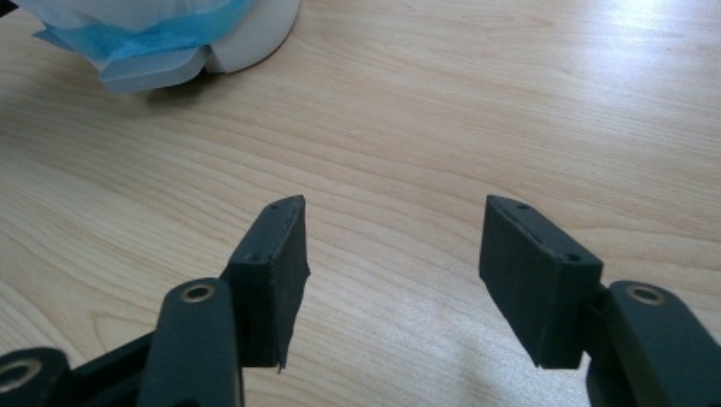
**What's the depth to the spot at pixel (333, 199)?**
19 centimetres

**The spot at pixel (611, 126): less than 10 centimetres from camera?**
no

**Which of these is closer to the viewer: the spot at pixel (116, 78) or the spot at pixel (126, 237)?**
the spot at pixel (126, 237)

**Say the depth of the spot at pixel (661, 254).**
15 centimetres

